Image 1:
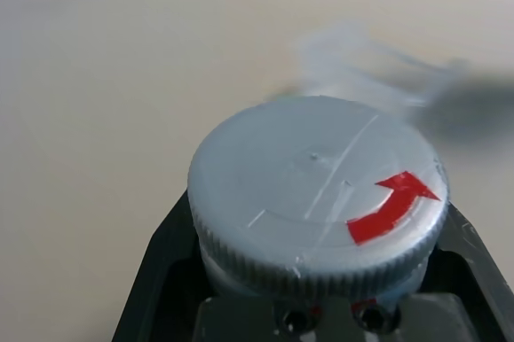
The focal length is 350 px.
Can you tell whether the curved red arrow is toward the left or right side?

right

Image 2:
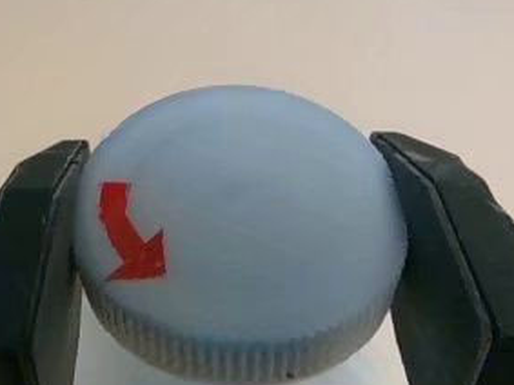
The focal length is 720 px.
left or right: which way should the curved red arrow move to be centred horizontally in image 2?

right

